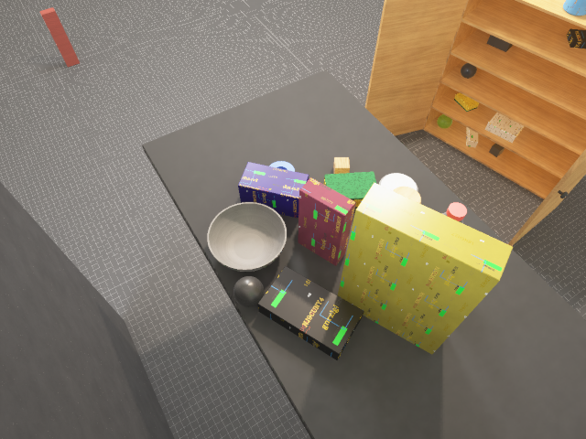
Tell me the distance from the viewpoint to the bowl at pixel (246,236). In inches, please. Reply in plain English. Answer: Along the camera's viewing axis, the bowl at pixel (246,236) is 35.5in out.
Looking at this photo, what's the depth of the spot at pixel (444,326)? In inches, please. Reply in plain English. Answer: The picture puts the spot at pixel (444,326) at a depth of 26.5in.
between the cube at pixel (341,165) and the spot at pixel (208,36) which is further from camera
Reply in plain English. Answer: Out of the cube at pixel (341,165) and the spot at pixel (208,36), the one further from the camera is the spot at pixel (208,36).
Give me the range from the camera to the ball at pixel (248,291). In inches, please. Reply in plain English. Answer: The ball at pixel (248,291) lies at roughly 30.7in from the camera.
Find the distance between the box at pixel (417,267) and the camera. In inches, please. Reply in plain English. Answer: In this image, the depth of the box at pixel (417,267) is roughly 23.5in.
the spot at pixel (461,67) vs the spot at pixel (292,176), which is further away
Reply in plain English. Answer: Between the spot at pixel (461,67) and the spot at pixel (292,176), the one lying at greater depth is the spot at pixel (461,67).
